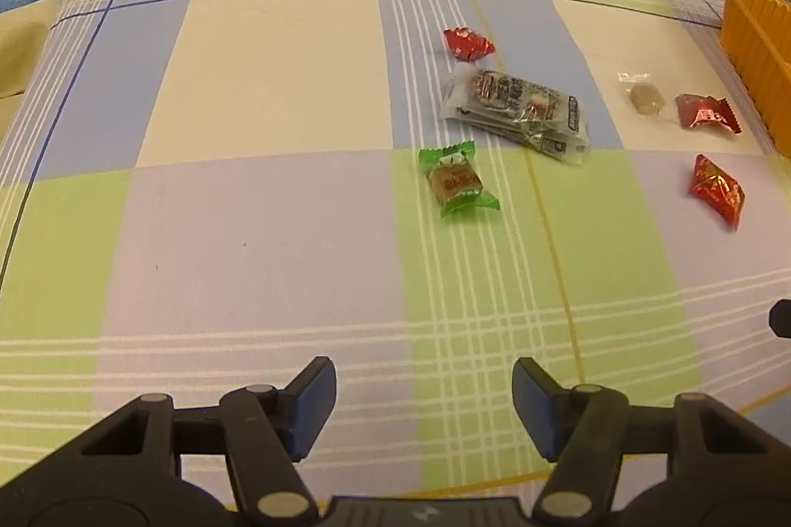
If you packed items into a bag while scanning the picture left to right, would the silver packet at (519, 109) go in after the red packet at (705, 113)?
Options: no | yes
no

Someone named the side of the red packet at (705, 113) that the small red candy at (469, 44) is on and got it right. Which side did they name, right or left?
Options: left | right
left

